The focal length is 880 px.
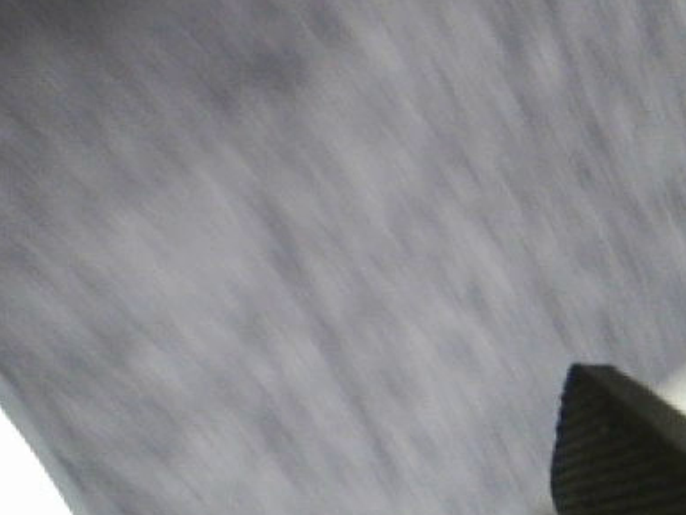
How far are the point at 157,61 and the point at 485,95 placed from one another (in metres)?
0.112

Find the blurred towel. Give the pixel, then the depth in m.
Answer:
(321, 223), 0.281 m

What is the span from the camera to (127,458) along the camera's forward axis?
27.5 centimetres

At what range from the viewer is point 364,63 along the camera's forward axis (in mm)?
271

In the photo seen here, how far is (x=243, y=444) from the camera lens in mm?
292

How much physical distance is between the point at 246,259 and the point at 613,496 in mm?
177

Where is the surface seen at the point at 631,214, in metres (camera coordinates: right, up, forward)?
(0.106, 0.016, 0.337)

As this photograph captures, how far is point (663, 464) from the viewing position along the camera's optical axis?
0.324 ft

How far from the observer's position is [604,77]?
12.31 inches

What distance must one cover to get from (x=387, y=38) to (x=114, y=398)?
0.139 metres

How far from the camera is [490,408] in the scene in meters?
0.336

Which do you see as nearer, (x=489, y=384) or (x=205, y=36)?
(x=205, y=36)

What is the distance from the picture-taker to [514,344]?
0.330 meters

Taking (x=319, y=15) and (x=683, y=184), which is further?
(x=683, y=184)

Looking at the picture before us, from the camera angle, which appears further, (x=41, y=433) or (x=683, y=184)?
(x=683, y=184)

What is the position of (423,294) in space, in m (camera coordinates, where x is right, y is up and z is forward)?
(0.027, -0.013, 0.307)

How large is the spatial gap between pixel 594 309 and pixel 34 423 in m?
0.205

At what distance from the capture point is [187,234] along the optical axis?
263 mm
